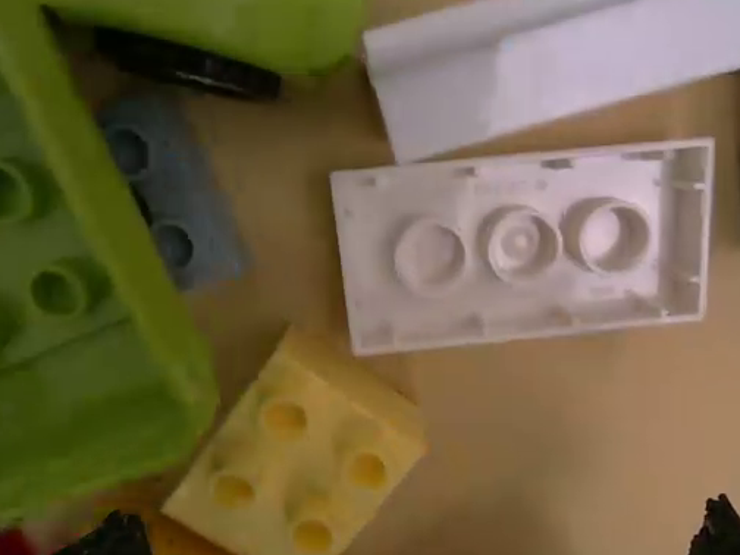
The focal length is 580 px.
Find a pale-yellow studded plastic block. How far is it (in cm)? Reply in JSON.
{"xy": [319, 439], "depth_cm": 10.2}
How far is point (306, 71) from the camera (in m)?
0.082
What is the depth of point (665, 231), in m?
0.104
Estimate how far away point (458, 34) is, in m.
0.065
